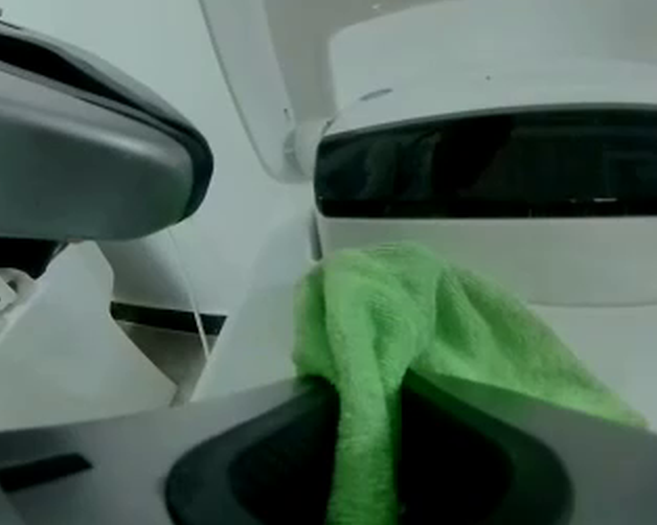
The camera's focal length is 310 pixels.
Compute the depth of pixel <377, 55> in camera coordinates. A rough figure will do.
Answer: 16 cm
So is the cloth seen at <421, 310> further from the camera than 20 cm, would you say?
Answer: nope
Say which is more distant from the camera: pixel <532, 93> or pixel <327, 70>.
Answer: pixel <327, 70>
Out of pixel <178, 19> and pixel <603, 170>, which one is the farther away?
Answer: pixel <178, 19>
